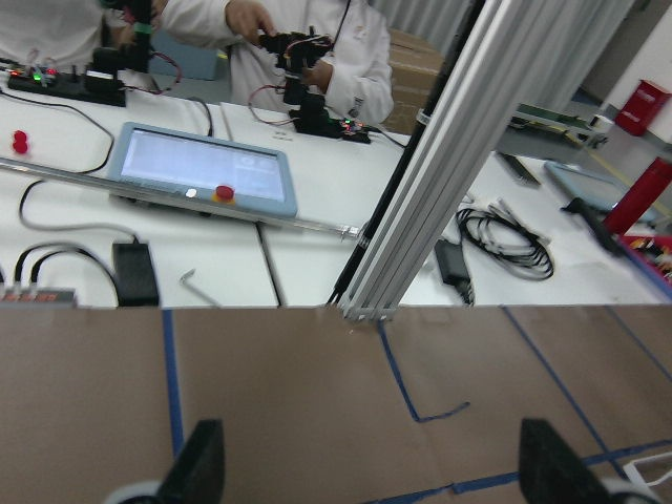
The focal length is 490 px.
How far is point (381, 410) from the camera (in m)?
0.523
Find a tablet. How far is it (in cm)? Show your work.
Position in the image: (173, 162)
Edge pixels: (115, 151), (292, 187)
Span in the image = sqrt((292 - 115)**2 + (187 - 151)**2) = 181 px
True span ~ 29.1 cm
Depth = focal length * true span / span in the image = 490 * 29.1 / 181 = 78.8 cm
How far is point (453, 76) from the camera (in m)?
0.415
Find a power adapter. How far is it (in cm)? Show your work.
Position in the image: (133, 268)
Edge pixels: (116, 276), (153, 272)
Span in the image = sqrt((153 - 116)**2 + (276 - 272)**2) = 37 px
True span ~ 4.4 cm
Depth = focal length * true span / span in the image = 490 * 4.4 / 37 = 58.3 cm
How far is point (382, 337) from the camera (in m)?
0.601
